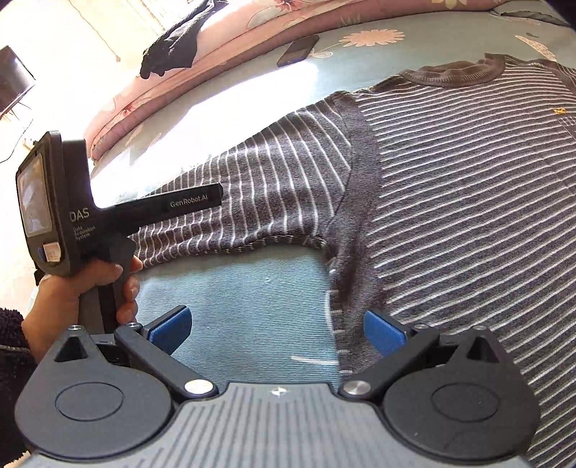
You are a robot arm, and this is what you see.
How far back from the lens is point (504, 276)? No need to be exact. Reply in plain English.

Around 146 mm.

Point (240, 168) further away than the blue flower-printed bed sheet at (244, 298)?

yes

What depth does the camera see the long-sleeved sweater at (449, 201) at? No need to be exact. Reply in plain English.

Approximately 196 mm.

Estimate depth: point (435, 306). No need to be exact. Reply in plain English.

Looks like 162 mm.

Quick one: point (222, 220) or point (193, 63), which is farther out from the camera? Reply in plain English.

It would be point (193, 63).

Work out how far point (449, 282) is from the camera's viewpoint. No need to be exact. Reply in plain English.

165 mm from the camera.

